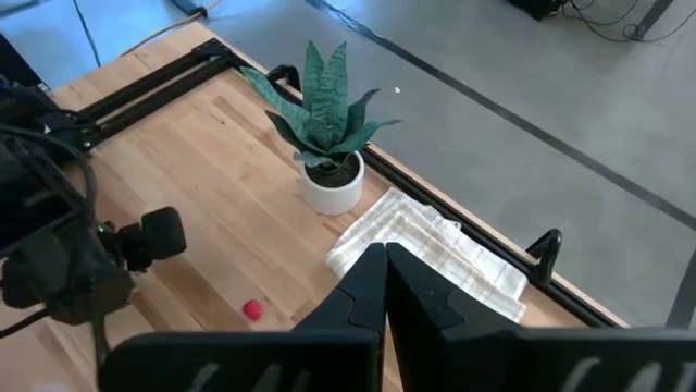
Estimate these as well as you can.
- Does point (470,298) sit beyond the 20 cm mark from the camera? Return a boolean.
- False
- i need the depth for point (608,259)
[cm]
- 150.3 cm
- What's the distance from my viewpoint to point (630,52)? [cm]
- 228.3 cm
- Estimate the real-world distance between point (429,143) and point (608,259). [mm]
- 943 mm
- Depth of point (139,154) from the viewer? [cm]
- 62.2 cm
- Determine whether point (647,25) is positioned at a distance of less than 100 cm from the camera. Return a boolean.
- False
